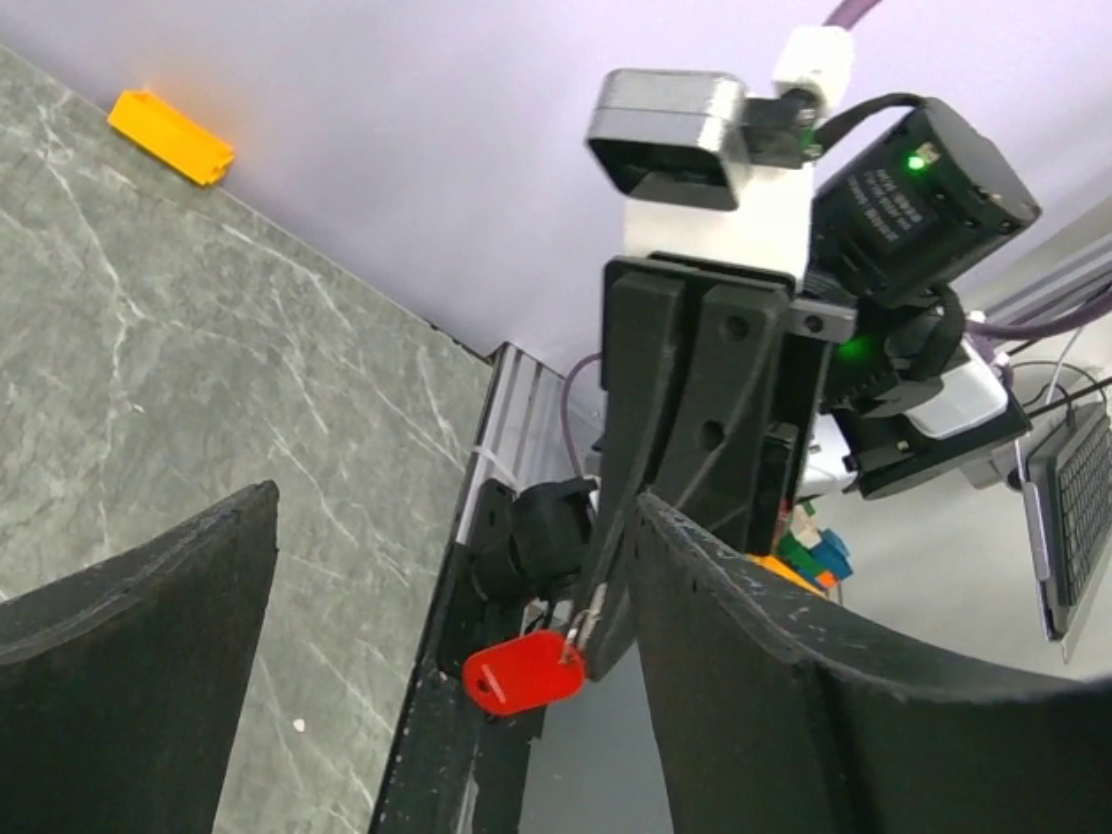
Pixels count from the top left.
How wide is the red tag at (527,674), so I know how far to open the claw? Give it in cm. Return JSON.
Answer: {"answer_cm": 2.1}
